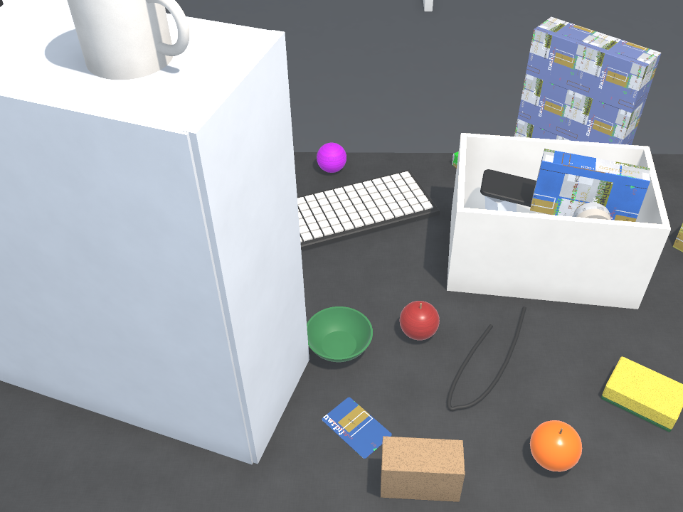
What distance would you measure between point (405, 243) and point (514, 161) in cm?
22.8

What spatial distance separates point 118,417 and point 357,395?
33.4cm

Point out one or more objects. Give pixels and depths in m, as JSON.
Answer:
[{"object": "sponge", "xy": [644, 394], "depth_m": 0.984}, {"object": "mug", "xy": [127, 35], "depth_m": 0.622}]

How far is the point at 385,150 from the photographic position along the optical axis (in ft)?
8.116

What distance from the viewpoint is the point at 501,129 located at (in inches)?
100.43

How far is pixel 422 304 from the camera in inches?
42.49

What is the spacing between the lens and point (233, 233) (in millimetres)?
703

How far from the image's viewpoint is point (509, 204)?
116.3cm

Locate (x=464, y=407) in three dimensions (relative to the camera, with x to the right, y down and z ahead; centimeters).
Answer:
(17.2, 21.1, 100.6)

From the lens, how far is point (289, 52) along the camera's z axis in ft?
9.737

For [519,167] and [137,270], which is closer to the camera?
[137,270]

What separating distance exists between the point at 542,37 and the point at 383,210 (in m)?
0.394

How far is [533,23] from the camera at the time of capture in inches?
122.74

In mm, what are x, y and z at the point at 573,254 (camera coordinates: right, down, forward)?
(346, -2, 1078)

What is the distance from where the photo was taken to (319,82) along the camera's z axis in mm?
2798

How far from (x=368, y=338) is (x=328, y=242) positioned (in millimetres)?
236

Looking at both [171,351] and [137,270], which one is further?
[171,351]

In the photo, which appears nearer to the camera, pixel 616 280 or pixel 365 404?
pixel 365 404
